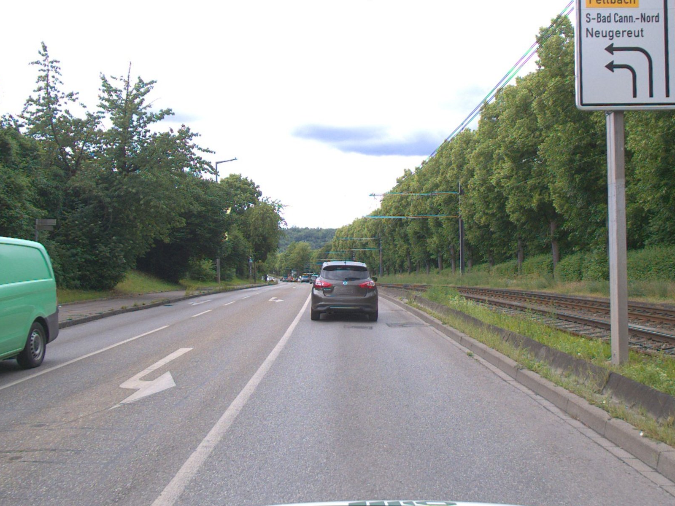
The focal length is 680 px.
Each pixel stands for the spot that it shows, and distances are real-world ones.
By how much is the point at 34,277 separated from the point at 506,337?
7624mm

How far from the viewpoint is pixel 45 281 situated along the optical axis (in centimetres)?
1058

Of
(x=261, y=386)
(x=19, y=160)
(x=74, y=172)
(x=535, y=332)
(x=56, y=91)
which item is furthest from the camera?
(x=74, y=172)

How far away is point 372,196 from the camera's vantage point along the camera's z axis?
61255 millimetres

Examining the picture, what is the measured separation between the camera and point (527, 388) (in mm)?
8203

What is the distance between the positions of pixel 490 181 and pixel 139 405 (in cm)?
4300

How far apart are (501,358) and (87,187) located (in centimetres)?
2416

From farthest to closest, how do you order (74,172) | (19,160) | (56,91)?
(74,172), (56,91), (19,160)

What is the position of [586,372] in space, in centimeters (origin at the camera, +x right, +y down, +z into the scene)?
(275, 125, 742)

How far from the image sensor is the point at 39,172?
27965 millimetres

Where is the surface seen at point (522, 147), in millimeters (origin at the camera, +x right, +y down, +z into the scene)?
(10946, -5927, 39795)

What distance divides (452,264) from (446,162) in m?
13.2

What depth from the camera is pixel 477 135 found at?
51.8m

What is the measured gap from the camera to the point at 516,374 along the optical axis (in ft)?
29.9

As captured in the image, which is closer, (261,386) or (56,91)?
(261,386)

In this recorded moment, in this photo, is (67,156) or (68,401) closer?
(68,401)

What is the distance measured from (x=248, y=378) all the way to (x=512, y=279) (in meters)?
41.1

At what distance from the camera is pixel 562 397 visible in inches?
289

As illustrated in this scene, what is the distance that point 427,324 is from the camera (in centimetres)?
1721

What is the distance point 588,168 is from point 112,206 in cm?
2233

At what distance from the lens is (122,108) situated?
1239 inches

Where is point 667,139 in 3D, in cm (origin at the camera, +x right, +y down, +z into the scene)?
(1366, -449, 2763)
